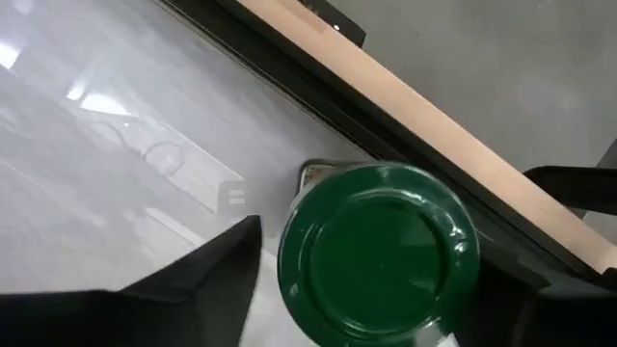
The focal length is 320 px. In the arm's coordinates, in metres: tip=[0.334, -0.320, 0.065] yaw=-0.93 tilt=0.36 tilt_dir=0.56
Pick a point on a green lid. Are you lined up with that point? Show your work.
Green lid: at (378, 252)
Spot straight below the gripper: (343, 228)
Error right in the image ≈ 0.002 m
Error up in the image ≈ 0.002 m
Image right, in the arm's axes = (cos(yaw), sin(yaw)) = (cos(-0.93), sin(-0.93)) = (0.598, -0.802)
Image up, in the arm's axes = (-sin(yaw), cos(yaw)) = (0.802, 0.598)
Move = error right × image right + error up × image up = 0.002 × (0.598, -0.802) + 0.002 × (0.802, 0.598) = (0.003, 0.000) m
New position = tip + move = (0.334, -0.320) + (0.003, 0.000) = (0.337, -0.320) m
Distance to move = √(0.003² + 0.000²) = 0.003 m
Lined up (within 0.02 m)? 0.003 < 0.02, so yes
